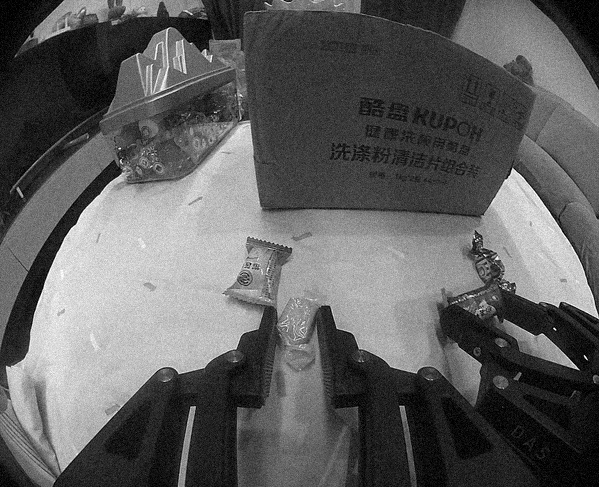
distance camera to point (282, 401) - 98 mm
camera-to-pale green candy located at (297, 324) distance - 115 mm
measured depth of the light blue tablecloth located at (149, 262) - 153 mm
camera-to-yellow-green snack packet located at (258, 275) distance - 133 mm
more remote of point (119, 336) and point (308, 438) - Point (119, 336)
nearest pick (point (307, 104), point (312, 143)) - Point (307, 104)
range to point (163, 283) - 142 mm
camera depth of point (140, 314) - 125 mm
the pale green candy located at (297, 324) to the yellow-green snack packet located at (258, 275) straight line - 37 mm
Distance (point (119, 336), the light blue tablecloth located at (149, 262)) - 63 mm
